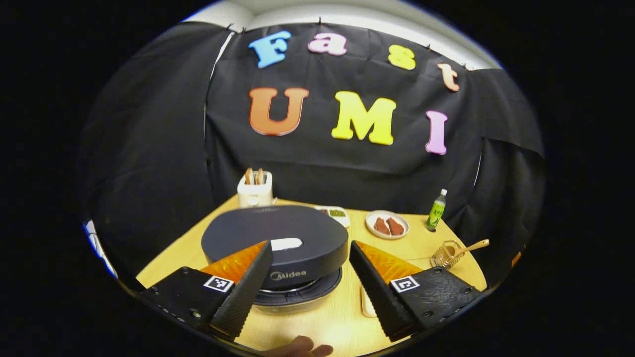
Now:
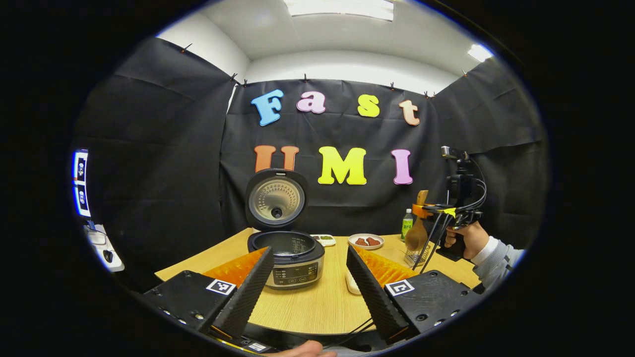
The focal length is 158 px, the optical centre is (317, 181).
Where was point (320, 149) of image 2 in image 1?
[337, 95]
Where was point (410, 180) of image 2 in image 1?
[443, 150]
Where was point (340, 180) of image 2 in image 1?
[361, 136]
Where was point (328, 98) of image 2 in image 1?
[350, 42]
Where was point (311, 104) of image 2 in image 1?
[327, 45]
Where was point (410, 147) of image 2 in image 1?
[448, 112]
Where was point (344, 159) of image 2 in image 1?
[368, 109]
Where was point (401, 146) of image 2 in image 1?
[437, 108]
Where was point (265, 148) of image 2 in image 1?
[263, 91]
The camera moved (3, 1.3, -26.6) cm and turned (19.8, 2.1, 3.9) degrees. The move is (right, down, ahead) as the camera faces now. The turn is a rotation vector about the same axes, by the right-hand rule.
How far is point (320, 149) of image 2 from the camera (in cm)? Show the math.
Match in image 1: (337, 95)
Lens distortion: too large to triangulate
Depth by eye ≈ 114.9 cm
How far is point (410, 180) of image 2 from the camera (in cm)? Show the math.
Match in image 1: (443, 150)
Lens distortion: too large to triangulate
Depth by eye ≈ 106.3 cm
